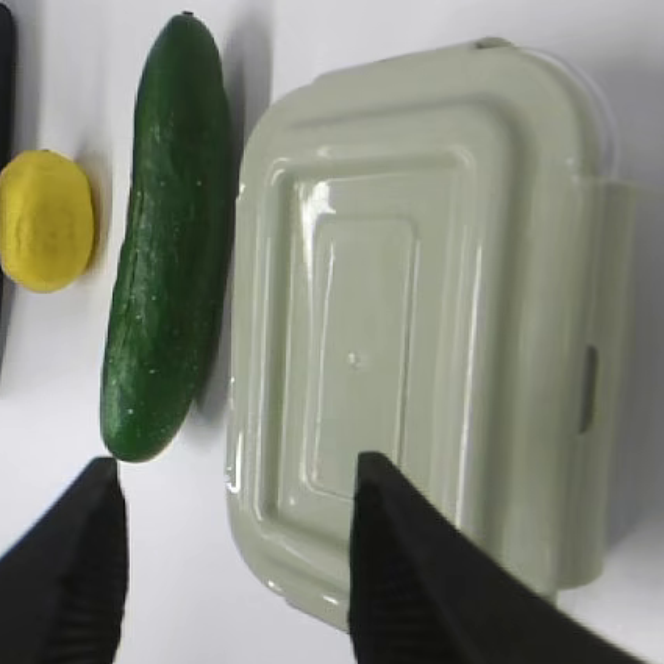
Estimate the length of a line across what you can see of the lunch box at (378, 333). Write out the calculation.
True size ≈ 10.2 cm
Opposite edges: (232, 330), (629, 340)
Apparent size = sqrt((629 - 232)^2 + (340 - 330)^2) = 397 px
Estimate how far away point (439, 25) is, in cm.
23.3
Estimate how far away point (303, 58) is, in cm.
27.4
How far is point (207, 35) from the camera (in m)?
0.279
